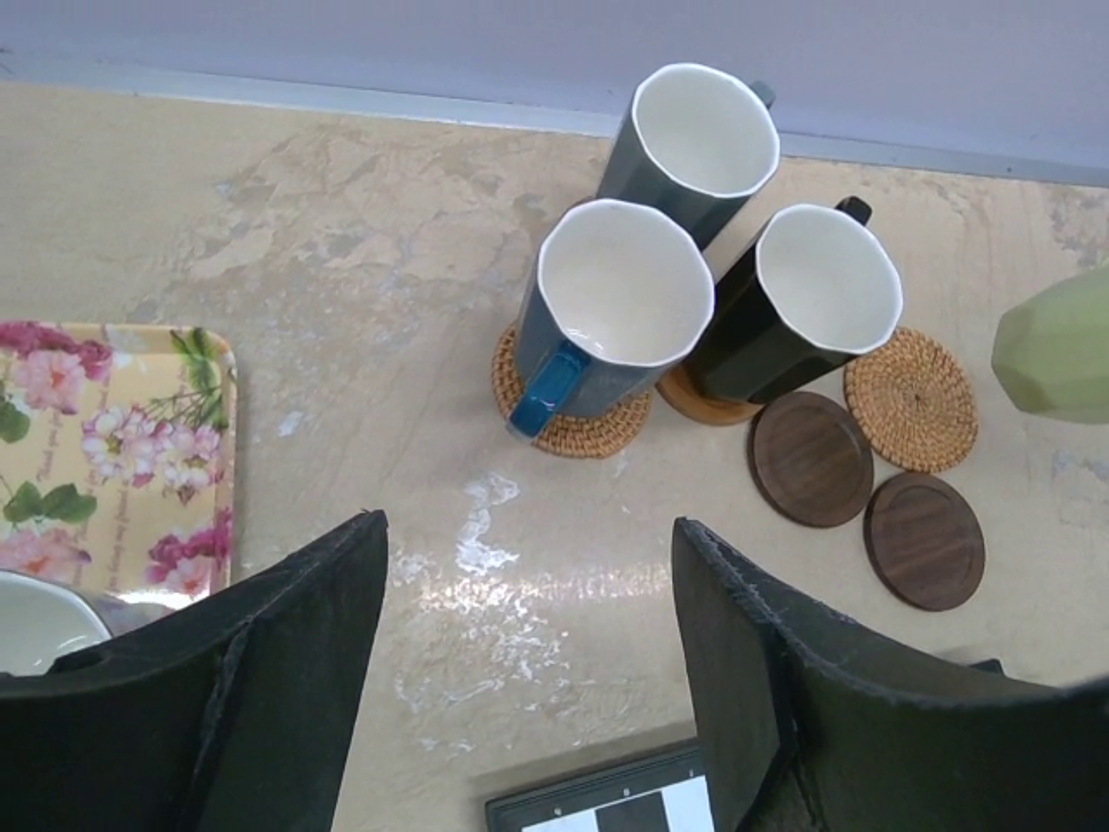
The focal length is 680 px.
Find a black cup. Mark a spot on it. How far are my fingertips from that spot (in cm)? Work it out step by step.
Where the fingertips would meet: pixel (528, 533), depth: about 14.8 cm
Black cup: pixel (810, 299), depth: about 35.6 cm
Forward = object depth - fingertip depth = 35.6 - 14.8 = 20.8 cm
Right of the fingertips: about 13.7 cm
Down from the fingertips: about -8.9 cm
Distance = sqrt(forward^2 + right^2 + down^2) = sqrt(20.8^2 + 13.7^2 + (-8.9)^2) = 26.4 cm
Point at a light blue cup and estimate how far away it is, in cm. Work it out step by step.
Pixel: (617, 302)
Edges: (524, 304), (686, 353)
Size in the image = sqrt((686 - 524)^2 + (353 - 304)^2) = 169 px
Real size: about 7.6 cm
Depth = focal length * real size / size in the image = 680 * 7.6 / 169 = 30.6 cm
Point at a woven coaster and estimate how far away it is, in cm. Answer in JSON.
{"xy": [910, 397], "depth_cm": 46.8}
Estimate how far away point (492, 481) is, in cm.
38.0
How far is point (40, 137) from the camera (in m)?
0.37
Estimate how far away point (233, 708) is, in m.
0.08
